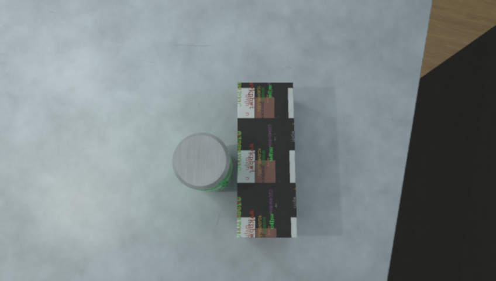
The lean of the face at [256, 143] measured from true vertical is 90 deg.
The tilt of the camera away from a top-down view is 10 deg.
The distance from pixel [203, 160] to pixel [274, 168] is 3.9 in.
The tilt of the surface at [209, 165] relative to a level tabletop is 0 deg.
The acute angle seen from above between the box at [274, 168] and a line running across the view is 90 deg.
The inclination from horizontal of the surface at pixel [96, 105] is 0 deg.
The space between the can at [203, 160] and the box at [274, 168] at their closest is 0.3 in.
